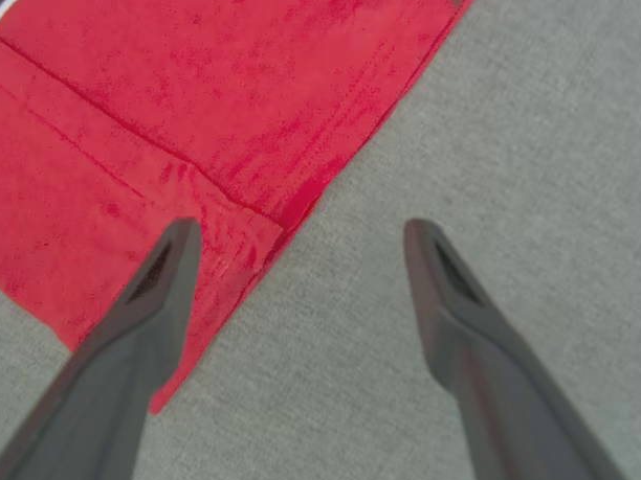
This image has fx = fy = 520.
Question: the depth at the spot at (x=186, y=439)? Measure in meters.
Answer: 0.21 meters

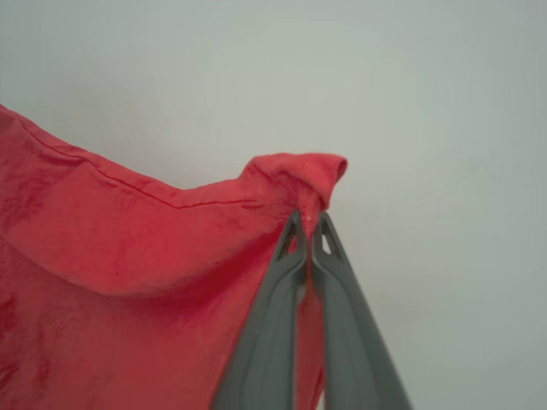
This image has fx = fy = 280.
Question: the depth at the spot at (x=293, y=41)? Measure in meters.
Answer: 0.31 meters

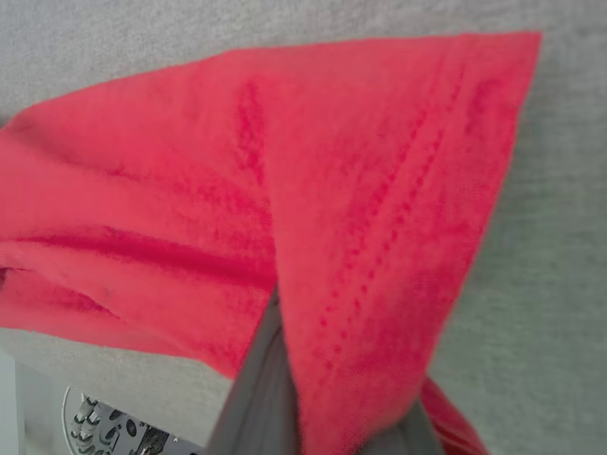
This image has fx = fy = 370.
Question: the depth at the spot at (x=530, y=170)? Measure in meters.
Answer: 0.09 meters

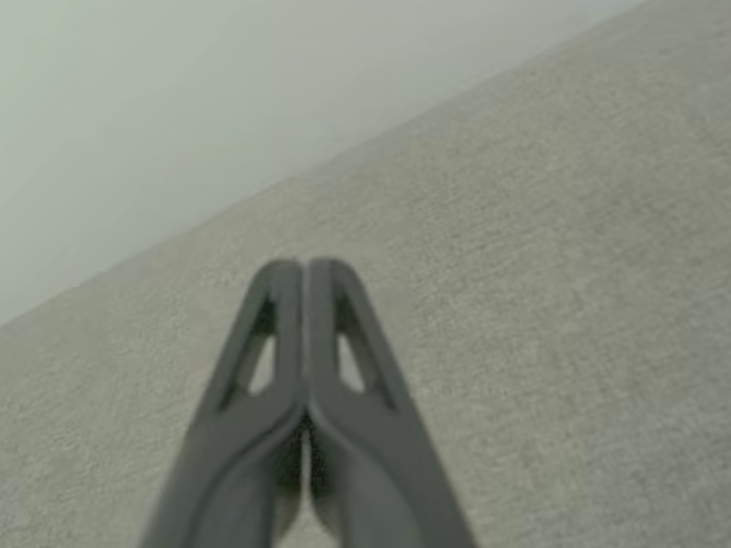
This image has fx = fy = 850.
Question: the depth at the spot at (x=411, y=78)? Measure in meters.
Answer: 0.66 meters

